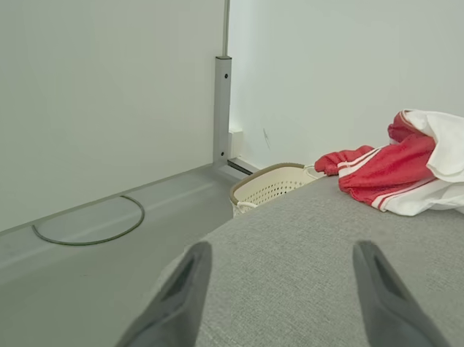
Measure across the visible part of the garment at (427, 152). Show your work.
Real size: about 11.2 cm
Endpoints: (422, 211), (432, 111)
Size in the image = sqrt((432 - 422)^2 + (211 - 111)^2) = 100 px
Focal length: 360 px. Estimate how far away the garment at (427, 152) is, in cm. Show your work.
Depth = focal length * real size / size in the image = 360 * 11.2 / 100 = 40.3 cm
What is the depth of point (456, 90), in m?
0.687
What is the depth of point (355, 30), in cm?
77.7
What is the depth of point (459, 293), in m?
0.285
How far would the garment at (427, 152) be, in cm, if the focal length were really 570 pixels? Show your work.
Depth = focal length * real size / size in the image = 570 * 11.2 / 100 = 63.8 cm
